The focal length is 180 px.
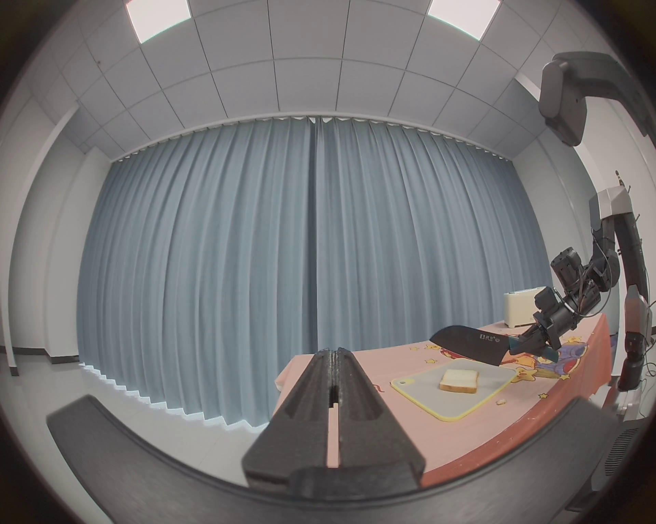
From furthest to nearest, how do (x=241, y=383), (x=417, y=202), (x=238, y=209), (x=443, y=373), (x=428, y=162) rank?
(x=428, y=162) → (x=417, y=202) → (x=238, y=209) → (x=241, y=383) → (x=443, y=373)

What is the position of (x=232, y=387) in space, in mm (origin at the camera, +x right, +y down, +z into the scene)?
(-674, 889, 1004)

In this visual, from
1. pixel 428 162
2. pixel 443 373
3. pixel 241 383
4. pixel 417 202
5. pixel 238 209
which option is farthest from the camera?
pixel 428 162

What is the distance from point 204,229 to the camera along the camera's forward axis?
47.79 inches

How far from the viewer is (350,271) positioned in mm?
1228

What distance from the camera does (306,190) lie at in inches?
52.88

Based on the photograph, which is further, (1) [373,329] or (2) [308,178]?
(2) [308,178]

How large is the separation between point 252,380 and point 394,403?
3.673 ft

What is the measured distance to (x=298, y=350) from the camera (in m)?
1.054

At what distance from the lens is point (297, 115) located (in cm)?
158.2

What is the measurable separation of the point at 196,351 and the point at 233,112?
231.0 centimetres

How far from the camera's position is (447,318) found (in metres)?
1.188

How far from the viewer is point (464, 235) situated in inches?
54.34

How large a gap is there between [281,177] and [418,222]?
1.202m

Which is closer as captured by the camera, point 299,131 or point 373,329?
point 373,329

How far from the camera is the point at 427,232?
135.5 cm

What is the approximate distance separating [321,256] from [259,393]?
1052mm

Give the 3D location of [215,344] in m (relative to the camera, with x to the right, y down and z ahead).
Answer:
(-0.785, 0.580, 1.049)

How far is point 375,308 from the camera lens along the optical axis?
1175mm

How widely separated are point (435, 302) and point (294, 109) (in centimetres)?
231.6

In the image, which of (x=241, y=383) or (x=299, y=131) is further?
(x=299, y=131)

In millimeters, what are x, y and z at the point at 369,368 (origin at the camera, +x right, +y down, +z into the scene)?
(118, 310, 459)

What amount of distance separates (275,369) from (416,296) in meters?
1.109
